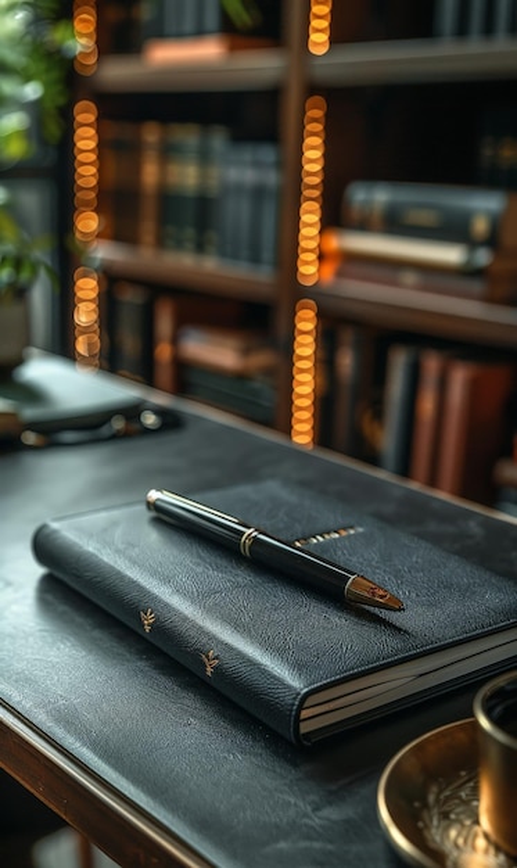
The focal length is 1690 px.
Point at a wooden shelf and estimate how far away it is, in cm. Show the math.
Location: (191, 74)
Opposite edges: (90, 79), (286, 68)
Size in pixels = sqrt((286 - 90)^2 + (79 - 68)^2) = 196 px
Actual size: about 28.5 cm
Depth = focal length * actual size / size in pixels = 1690 * 28.5 / 196 = 245.7 cm
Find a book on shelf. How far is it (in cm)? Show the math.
Location: (405, 248)
Opposite edges: (322, 239), (492, 259)
Size in pixels = sqrt((492 - 322)^2 + (259 - 239)^2) = 171 px
Actual size: about 23.1 cm
Depth = focal length * actual size / size in pixels = 1690 * 23.1 / 171 = 228.3 cm
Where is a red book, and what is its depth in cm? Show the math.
Location: (427, 415)
Opposite edges: (422, 483), (434, 350)
Size in pixels = sqrt((434 - 422)^2 + (483 - 350)^2) = 134 px
Actual size: about 18.1 cm
Depth = focal length * actual size / size in pixels = 1690 * 18.1 / 134 = 228.3 cm
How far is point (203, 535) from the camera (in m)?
1.447
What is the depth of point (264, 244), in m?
2.457
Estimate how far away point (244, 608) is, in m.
1.360
